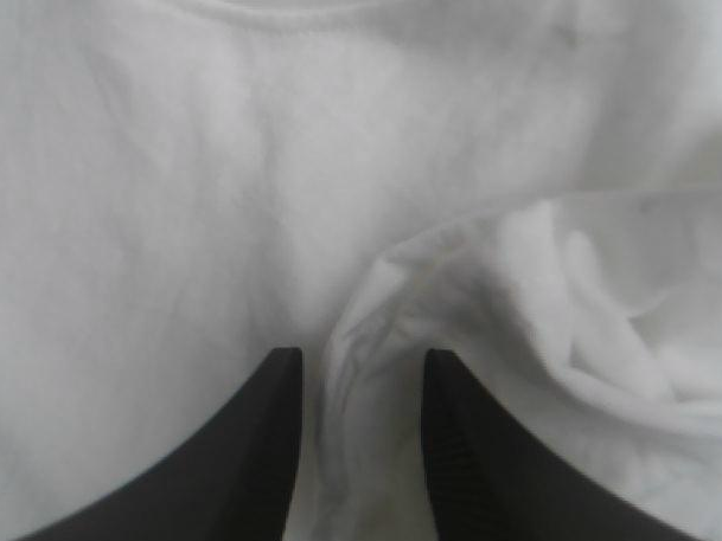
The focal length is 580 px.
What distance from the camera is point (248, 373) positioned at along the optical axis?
0.143 m

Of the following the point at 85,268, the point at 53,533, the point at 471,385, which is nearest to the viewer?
the point at 53,533

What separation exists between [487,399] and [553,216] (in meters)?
0.046

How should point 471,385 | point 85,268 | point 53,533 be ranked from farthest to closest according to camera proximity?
point 85,268
point 471,385
point 53,533

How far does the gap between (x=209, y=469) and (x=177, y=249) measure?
7.4 cm

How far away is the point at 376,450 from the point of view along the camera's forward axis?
0.142 m

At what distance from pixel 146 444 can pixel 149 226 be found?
0.191 ft

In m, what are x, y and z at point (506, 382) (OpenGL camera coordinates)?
(0.032, -0.025, -0.132)

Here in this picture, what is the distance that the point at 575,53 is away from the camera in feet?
0.385

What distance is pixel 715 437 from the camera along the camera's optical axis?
0.122 meters

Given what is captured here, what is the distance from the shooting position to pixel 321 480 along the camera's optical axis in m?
0.145

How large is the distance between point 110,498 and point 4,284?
0.337ft

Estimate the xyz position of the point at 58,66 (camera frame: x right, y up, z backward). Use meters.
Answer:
(-0.071, 0.048, -0.135)

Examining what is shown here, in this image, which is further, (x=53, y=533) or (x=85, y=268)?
(x=85, y=268)

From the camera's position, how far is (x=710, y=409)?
0.398 ft

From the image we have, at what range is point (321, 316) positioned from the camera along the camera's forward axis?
0.134 meters

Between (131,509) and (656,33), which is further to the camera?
(656,33)

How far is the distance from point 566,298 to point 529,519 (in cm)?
6.4

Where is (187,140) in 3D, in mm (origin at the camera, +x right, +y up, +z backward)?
(-40, 30, -134)

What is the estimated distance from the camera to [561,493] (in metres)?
0.073

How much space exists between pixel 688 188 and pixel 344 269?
7.2 cm

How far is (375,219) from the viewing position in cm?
13.0
